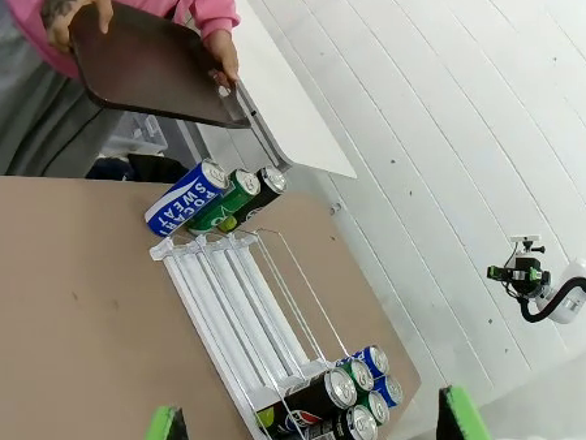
Depth estimate for the surface at (289, 241), please. Tell me briefly.
Answer:
Approximately 39.8 inches.
Depth estimate for the surface at (535, 225), please. Tell me briefly.
Answer:
Approximately 73.0 inches.
Depth estimate for the surface at (249, 279), please. Tell me briefly.
Answer:
Approximately 31.4 inches.
Depth estimate for the surface at (555, 17), please. Tell me briefly.
Answer:
Approximately 72.0 inches.
Depth estimate for the surface at (326, 7), please. Tell me briefly.
Answer:
Approximately 93.5 inches.
Depth estimate for the surface at (259, 336), please. Tell me briefly.
Answer:
Approximately 28.6 inches.
Work out how far the surface at (301, 274) is from the camera's viewpoint. Tell me briefly.
Answer:
38.2 inches, roughly.
